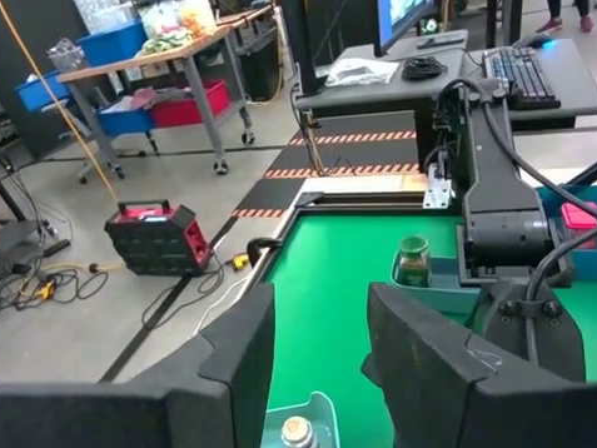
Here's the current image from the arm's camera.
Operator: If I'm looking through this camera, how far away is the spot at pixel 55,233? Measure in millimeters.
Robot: 3200 millimeters.
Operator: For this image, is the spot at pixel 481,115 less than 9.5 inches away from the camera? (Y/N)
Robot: N.
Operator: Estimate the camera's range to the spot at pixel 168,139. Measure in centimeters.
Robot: 443.1 centimeters.
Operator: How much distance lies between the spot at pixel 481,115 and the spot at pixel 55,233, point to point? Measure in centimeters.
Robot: 351.3 centimeters.
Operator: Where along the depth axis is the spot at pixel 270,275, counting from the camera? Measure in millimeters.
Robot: 819 millimeters.
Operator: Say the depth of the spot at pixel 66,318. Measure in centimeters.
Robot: 226.5 centimeters.
